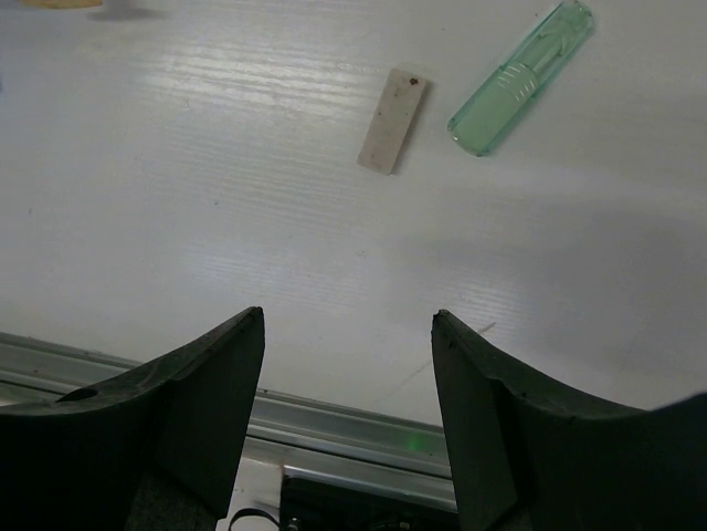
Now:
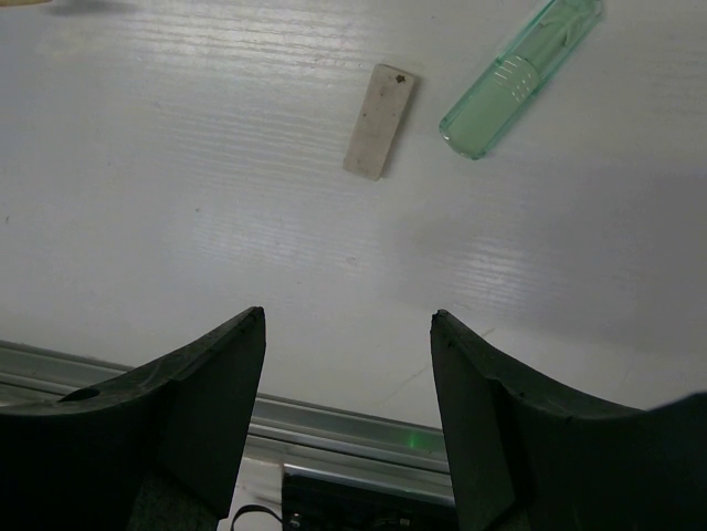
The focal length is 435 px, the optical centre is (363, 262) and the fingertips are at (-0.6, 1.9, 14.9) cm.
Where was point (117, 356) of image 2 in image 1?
[125, 353]
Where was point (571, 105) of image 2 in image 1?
[567, 109]
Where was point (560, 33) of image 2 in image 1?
[556, 44]
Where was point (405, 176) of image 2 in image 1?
[414, 174]
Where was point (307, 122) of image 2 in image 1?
[326, 120]
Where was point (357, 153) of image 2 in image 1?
[371, 148]
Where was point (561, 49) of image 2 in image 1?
[557, 58]
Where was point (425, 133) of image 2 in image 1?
[434, 133]
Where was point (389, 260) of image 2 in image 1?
[397, 256]
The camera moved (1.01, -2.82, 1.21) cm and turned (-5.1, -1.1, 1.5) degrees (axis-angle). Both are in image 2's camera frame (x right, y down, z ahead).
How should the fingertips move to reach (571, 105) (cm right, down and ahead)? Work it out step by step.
Match in image 1: (567, 109)
Lens distortion: small
Without the rotation = (567, 109) rotated by (5.1, 1.1, -1.5) degrees = (580, 57)
Shift in y = 57 - 105 = -48 px
Pixels from centre = 57 - 262 = -205 px
Depth = (focal length × move down - pixels from centre × move ahead) / shift = (435 × (-2.82) - (-205) × 1.21) / (-48) = (-1226.7 - (-248.05)) / (-48) = -978.65 / (-48) = 20.4 cm
Right of the camera = (x - centre x) × depth / focal length = (571 - 363) × 20.4 / 435 = 9.8 cm
Down from the camera = (y - centre y) × depth / focal length = (105 - 262) × 20.4 / 435 = -7.4 cm
From the fingertips = (right, down, depth) - fingertips = (9.8, -7.4, 20.4) - (-0.6, 1.9, 14.9) = (10.4, -9.3, 5.5) cm
Between the fingers? no
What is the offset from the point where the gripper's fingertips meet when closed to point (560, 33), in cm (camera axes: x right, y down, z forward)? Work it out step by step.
Match in image 1: (556, 44)
Lens distortion: small
Without the rotation = (556, 44) rotated by (5.1, 1.1, -1.5) degrees = (570, -15)
Shift in y = -15 - 33 = -48 px
Pixels from centre = -15 - 262 = -277 px
Depth = (focal length × move down - pixels from centre × move ahead) / shift = (435 × (-2.82) - (-277) × 1.21) / (-48) = (-1226.7 - (-335.17)) / (-48) = -891.53 / (-48) = 18.6 cm
Right of the camera ≈ 8.6 cm
Down from the camera ≈ -9.9 cm
From the fingertips = (right, down, depth) - fingertips = (8.6, -9.9, 18.6) - (-0.6, 1.9, 14.9) = (9.2, -11.8, 3.7) cm
Between the fingers? no
